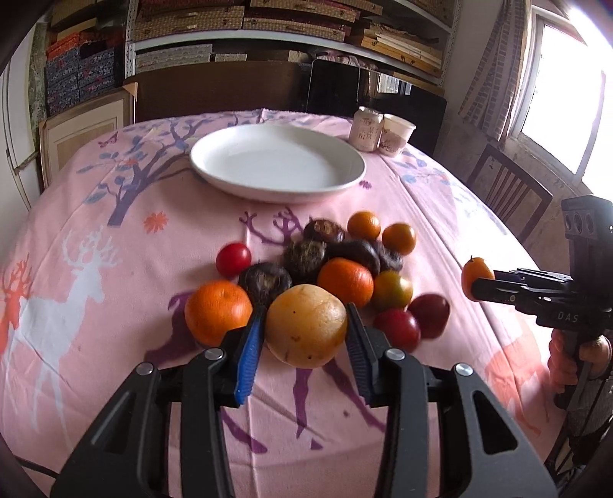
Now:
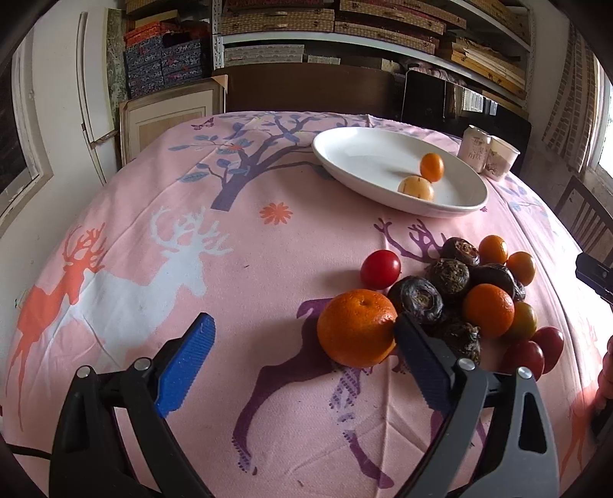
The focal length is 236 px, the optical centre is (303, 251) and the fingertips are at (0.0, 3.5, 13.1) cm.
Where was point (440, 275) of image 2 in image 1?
[291, 257]
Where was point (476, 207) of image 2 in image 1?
[345, 187]
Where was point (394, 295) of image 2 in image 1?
[241, 280]
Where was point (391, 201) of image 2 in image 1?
[254, 196]
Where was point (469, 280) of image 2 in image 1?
[324, 257]
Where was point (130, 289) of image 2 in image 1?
[53, 307]
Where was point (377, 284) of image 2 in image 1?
[230, 273]
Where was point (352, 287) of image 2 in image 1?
[210, 279]
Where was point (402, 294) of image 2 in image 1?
[246, 278]
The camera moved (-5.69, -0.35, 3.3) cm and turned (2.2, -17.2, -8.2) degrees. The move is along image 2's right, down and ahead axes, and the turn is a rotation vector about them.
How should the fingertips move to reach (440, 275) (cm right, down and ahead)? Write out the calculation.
Match in image 1: (291, 257)
Lens distortion: too large to triangulate
Depth by eye ≈ 15.8 cm
Right of the camera ≈ 10.5 cm
Down from the camera ≈ 1.8 cm
Offset = (right, down, depth) − fingertips = (10.5, 1.8, 15.8) − (0.0, 3.5, 13.1) = (10.5, -1.7, 2.7) cm
Would the fingertips close on that exact spot? no
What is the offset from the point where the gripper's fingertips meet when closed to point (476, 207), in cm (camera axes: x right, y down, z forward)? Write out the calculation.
Match in image 1: (345, 187)
Lens distortion: too large to triangulate
Depth by eye ≈ 20.0 cm
Right of the camera ≈ 18.5 cm
Down from the camera ≈ -4.8 cm
Offset = (right, down, depth) − fingertips = (18.5, -4.8, 20.0) − (0.0, 3.5, 13.1) = (18.5, -8.3, 6.9) cm
Would the fingertips close on that exact spot? no
